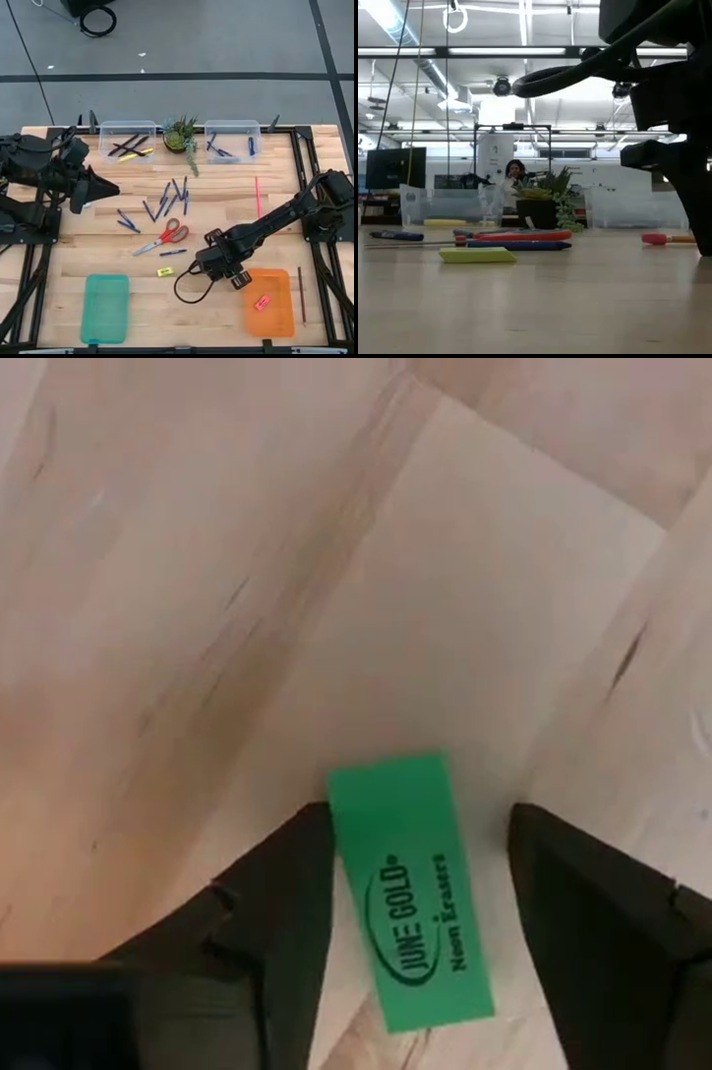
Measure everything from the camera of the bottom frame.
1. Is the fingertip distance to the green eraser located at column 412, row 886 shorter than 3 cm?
Yes
